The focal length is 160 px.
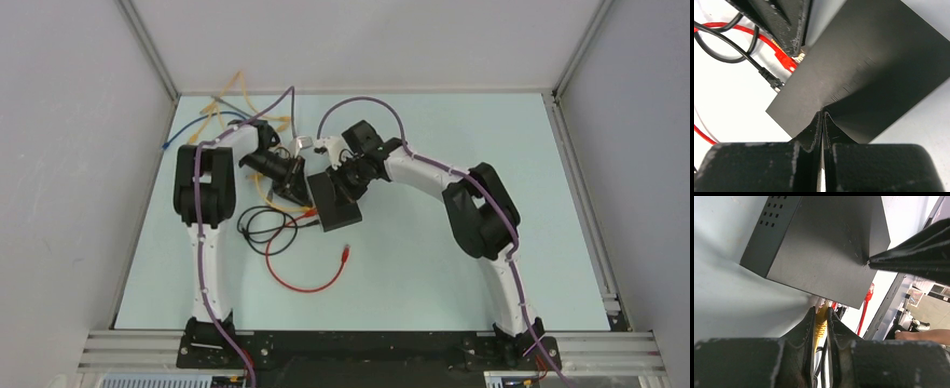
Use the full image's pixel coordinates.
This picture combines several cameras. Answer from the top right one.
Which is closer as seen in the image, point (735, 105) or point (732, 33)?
point (732, 33)

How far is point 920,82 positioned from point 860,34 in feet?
0.213

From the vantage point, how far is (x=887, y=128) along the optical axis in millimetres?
151

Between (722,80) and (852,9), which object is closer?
(852,9)

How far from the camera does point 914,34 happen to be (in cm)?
12.6

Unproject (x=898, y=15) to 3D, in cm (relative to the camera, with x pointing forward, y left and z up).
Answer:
(12.5, -5.8, 6.3)

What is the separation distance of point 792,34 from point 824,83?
0.053 metres

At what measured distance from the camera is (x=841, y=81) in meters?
0.152

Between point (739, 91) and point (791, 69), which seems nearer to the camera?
point (791, 69)

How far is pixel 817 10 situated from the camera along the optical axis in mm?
168

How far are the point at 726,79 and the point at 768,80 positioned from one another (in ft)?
0.281

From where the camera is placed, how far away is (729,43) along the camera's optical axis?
19.1 cm

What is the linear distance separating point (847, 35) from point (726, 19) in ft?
0.546

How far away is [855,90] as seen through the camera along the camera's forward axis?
0.150 m

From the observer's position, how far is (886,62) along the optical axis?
0.136 meters

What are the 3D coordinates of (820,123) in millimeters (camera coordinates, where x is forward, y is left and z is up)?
(116, 3, -20)

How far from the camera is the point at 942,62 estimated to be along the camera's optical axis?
12.5 centimetres
